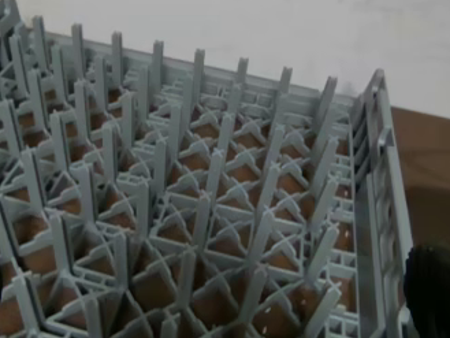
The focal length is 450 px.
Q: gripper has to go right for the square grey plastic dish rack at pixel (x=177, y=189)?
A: No.
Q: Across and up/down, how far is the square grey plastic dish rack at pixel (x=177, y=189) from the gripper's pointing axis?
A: Left: 2.2 cm / down: 20.7 cm.
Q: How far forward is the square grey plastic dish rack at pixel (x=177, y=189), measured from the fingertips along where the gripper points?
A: 30.9 cm.
